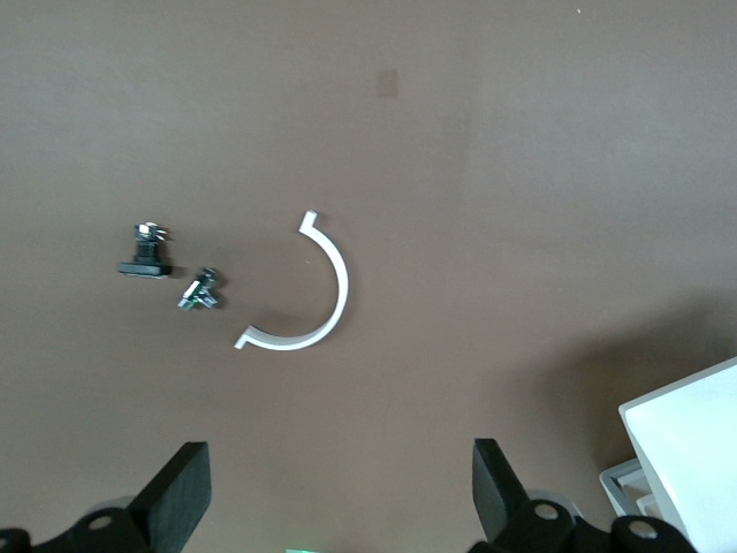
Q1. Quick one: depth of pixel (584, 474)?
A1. Its depth is about 600 mm.

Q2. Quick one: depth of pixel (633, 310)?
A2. Its depth is about 546 mm.

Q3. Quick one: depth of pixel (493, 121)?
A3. Its depth is about 504 mm.

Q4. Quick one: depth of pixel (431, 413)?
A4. Its depth is about 589 mm.

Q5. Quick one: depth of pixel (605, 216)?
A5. Its depth is about 522 mm.

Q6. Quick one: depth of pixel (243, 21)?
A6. Its depth is about 491 mm.

